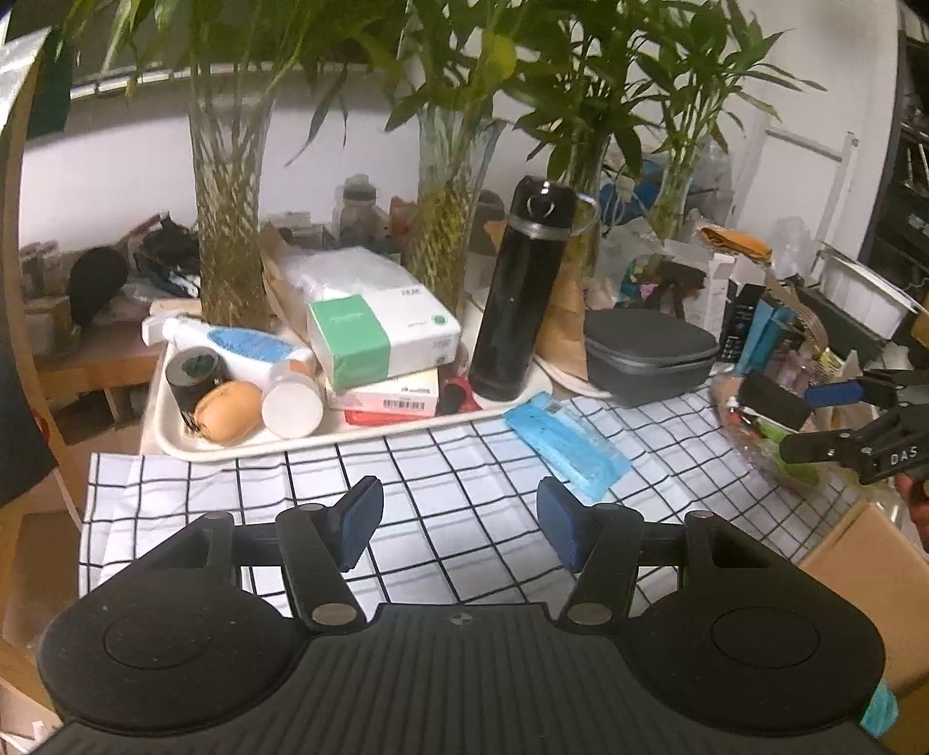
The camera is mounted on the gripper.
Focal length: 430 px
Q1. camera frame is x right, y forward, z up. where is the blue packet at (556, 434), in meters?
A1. (0.095, 0.419, -0.046)

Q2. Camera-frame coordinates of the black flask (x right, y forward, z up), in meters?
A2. (0.075, 0.363, 0.165)

